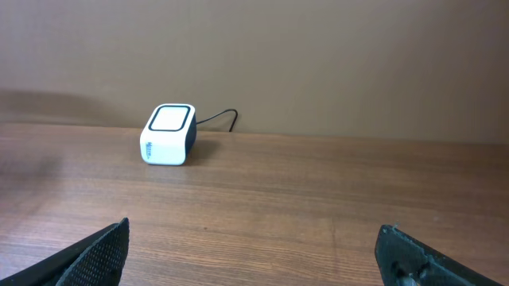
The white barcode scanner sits 42.1cm from the gripper's fingertips.
